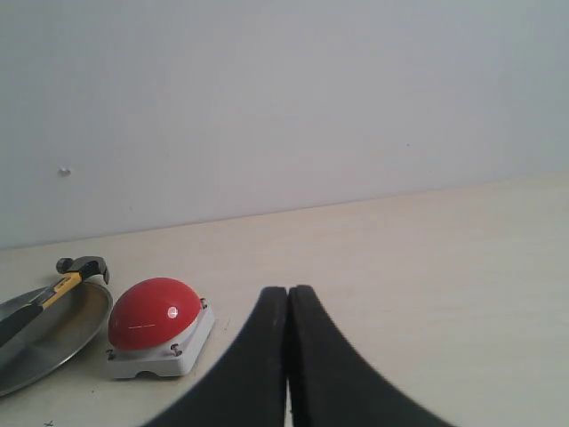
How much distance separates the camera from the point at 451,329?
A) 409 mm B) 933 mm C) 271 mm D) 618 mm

A)

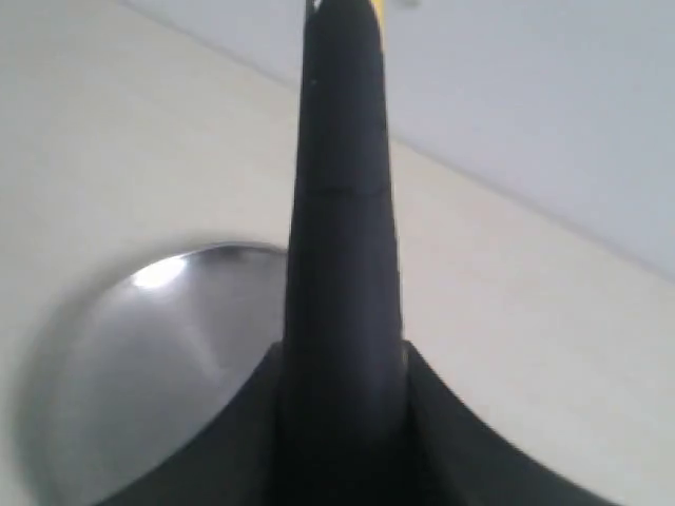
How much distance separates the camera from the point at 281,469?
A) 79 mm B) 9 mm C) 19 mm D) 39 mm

A)

